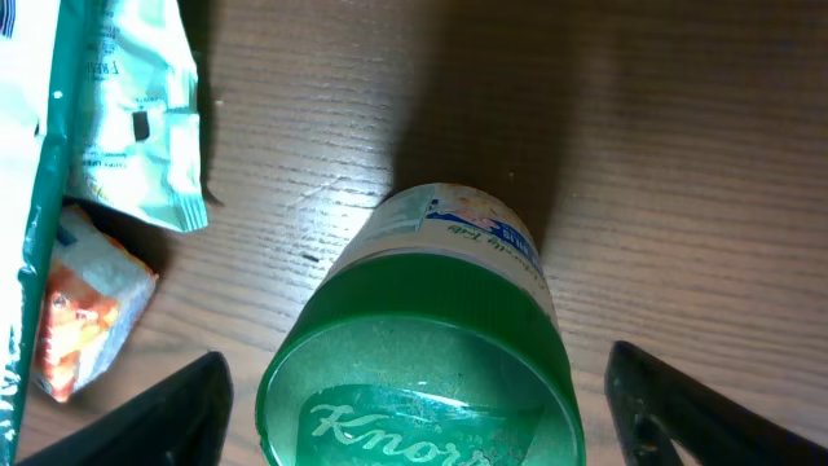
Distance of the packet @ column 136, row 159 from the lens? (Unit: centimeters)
14.1
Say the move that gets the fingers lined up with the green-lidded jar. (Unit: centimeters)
right: 0.2, then up: 1.6
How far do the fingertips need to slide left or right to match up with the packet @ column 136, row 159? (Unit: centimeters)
left: 9.3
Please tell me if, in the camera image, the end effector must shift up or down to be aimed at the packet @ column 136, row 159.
up
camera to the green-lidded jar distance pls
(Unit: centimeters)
7.5
